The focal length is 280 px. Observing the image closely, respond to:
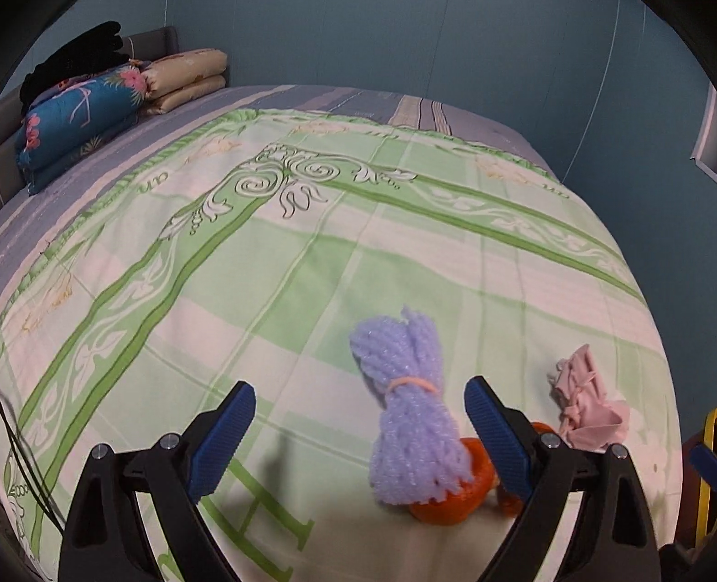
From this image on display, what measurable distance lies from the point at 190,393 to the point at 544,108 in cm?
166.5

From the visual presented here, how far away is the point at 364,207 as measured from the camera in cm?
30.9

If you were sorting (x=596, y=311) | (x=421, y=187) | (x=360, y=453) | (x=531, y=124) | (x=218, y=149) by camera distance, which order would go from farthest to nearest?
(x=531, y=124) > (x=218, y=149) > (x=421, y=187) > (x=596, y=311) > (x=360, y=453)

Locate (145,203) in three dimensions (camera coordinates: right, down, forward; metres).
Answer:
(-0.297, -0.127, 0.295)

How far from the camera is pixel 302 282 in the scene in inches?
9.10

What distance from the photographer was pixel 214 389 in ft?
0.528

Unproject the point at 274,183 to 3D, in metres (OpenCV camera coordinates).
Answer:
(-0.107, -0.140, 0.333)

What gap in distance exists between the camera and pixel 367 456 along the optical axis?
14.5 cm

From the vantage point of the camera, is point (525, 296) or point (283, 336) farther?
point (525, 296)

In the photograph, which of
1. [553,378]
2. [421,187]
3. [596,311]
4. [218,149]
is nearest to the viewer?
[553,378]

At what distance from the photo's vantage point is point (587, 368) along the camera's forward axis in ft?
0.530

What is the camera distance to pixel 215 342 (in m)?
0.186

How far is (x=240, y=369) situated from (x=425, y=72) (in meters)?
1.514

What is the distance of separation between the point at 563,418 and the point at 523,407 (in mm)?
41

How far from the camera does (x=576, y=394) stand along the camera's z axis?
154 millimetres

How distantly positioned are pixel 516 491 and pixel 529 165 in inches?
30.49

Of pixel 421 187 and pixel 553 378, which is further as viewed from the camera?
pixel 421 187

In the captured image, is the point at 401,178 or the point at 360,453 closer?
the point at 360,453

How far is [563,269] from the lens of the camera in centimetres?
27.0

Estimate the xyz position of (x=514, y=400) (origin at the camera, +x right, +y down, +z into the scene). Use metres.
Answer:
(0.118, 0.081, 0.176)

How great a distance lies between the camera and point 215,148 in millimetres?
408

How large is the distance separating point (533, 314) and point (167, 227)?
402mm

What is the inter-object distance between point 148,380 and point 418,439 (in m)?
0.187
